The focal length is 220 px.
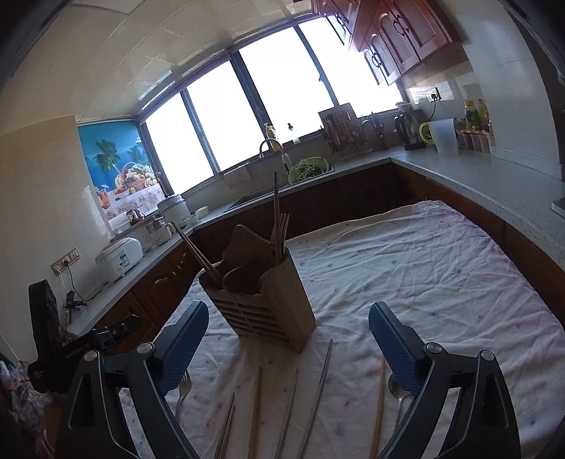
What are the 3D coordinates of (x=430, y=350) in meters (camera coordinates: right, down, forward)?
(0.056, 0.043, 0.064)

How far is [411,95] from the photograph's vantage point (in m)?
1.358

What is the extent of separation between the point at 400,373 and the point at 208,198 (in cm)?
220.3

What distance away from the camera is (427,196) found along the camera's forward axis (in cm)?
73.9

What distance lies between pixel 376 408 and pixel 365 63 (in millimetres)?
2170

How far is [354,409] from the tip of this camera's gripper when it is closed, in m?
0.179

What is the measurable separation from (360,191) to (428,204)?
758 mm

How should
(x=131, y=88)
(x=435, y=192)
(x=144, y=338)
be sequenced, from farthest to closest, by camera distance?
(x=131, y=88) → (x=144, y=338) → (x=435, y=192)

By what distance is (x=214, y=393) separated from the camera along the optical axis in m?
0.266

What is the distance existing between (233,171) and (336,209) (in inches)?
41.81

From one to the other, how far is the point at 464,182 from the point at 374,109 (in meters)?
1.549

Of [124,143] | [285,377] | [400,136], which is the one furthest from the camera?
[124,143]

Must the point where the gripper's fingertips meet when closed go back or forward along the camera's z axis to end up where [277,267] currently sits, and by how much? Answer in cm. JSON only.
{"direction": "forward", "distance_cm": 14.2}

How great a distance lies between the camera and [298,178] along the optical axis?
59.49 inches

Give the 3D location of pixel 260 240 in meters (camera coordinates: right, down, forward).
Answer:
(-0.038, -0.003, 0.308)

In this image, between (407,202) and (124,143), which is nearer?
(407,202)

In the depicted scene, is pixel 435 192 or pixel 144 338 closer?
pixel 435 192

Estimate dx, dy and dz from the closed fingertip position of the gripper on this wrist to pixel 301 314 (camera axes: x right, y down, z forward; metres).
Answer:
(0.020, 0.069, 0.176)

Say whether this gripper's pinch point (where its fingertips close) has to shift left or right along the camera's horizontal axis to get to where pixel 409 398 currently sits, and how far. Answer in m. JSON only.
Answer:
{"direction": "right", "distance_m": 0.134}

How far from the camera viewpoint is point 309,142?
166.1cm

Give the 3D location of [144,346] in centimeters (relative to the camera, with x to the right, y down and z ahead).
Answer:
(-5.9, 4.3, 6.8)

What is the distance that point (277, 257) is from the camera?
286 millimetres

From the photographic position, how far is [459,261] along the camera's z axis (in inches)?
11.65

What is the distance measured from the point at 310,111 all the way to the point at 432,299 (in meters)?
1.907

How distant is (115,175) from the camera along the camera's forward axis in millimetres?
1547

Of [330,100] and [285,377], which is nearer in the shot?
[285,377]

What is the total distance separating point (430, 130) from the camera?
73.1 centimetres
